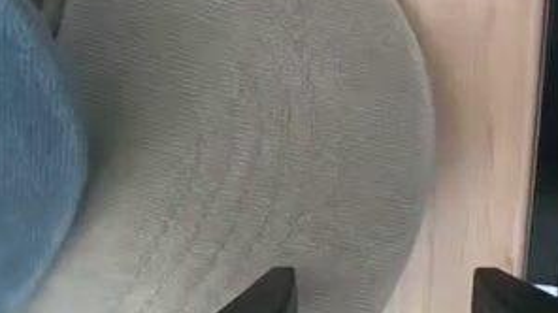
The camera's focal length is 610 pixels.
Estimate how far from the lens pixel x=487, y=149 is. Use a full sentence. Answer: From the lens, pixel x=487, y=149 is about 5.0 inches away.
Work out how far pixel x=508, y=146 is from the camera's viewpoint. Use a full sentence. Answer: In this image, the depth of pixel x=508, y=146 is roughly 4.9 inches.
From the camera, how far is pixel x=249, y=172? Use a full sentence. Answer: From the viewpoint of this photo, pixel x=249, y=172 is 5.9 inches away.
